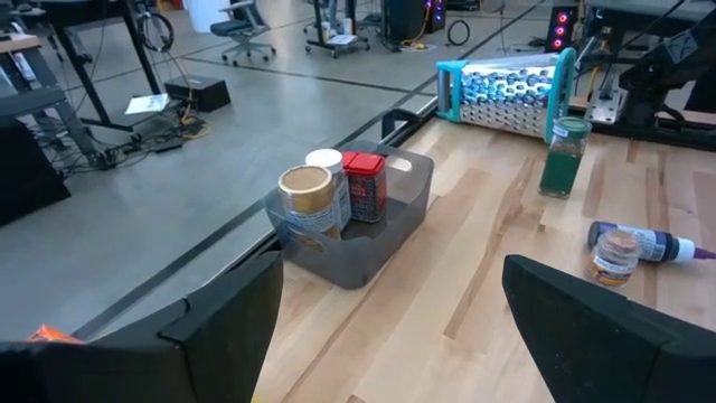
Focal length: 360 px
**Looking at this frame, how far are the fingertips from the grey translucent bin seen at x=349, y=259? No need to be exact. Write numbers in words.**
Twenty-four centimetres.

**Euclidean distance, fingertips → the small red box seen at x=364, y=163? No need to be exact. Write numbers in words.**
Thirty-two centimetres.

